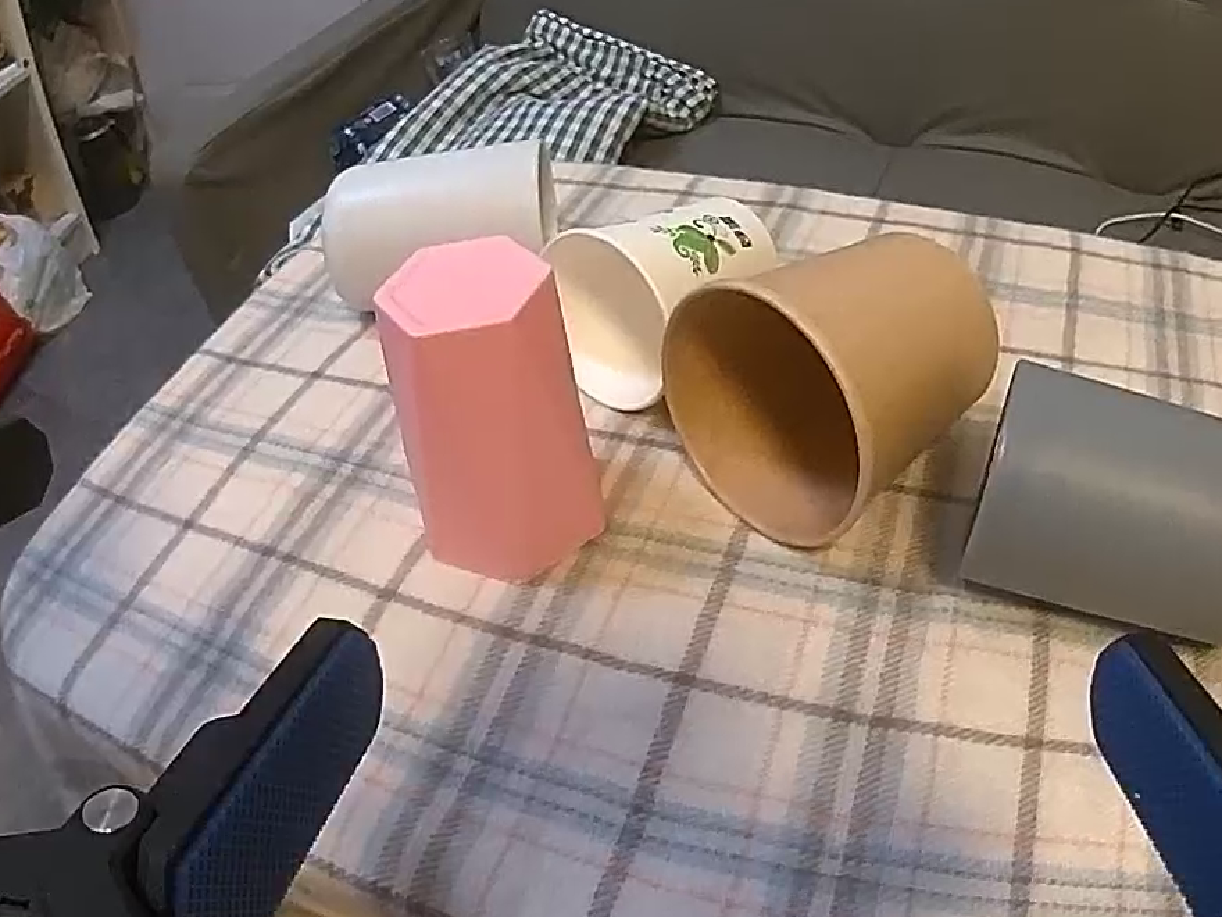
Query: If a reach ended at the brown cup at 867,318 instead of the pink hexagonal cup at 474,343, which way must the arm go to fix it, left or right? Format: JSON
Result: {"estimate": "left"}
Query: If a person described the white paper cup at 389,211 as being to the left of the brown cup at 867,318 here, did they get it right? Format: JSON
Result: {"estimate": "yes"}
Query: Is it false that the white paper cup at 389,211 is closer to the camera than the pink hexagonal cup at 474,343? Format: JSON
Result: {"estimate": "yes"}
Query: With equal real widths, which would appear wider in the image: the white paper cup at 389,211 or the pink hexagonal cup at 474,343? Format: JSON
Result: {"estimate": "the pink hexagonal cup"}
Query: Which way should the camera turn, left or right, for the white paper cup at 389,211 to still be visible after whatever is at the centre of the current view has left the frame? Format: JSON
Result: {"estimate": "left"}
